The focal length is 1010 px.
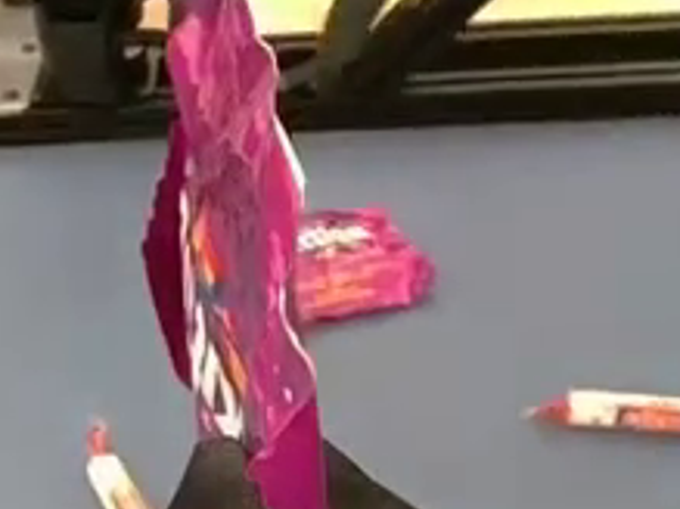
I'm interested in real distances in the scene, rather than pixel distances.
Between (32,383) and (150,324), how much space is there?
0.056 meters

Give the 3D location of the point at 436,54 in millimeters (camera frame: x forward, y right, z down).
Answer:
(546, 47, -103)

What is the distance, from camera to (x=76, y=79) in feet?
1.673

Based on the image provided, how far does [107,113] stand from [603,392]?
281 mm

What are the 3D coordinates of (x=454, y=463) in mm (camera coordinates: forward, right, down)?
(360, 39, 74)

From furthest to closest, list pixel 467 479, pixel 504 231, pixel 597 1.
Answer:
pixel 597 1, pixel 504 231, pixel 467 479

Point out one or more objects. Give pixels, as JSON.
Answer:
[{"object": "magenta square packet", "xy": [225, 293]}]

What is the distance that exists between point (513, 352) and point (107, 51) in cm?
25.3

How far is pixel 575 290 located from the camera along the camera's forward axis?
0.433 m

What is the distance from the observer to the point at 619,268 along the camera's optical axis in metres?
0.444

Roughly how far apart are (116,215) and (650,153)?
10.07 inches

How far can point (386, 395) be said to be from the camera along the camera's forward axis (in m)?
0.385

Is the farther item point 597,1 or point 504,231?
point 597,1

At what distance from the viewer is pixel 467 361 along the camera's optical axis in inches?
15.74

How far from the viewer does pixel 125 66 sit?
20.41 inches

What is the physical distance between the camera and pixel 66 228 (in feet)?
1.523

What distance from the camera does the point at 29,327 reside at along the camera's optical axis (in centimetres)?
41.1

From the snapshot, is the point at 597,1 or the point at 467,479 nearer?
the point at 467,479
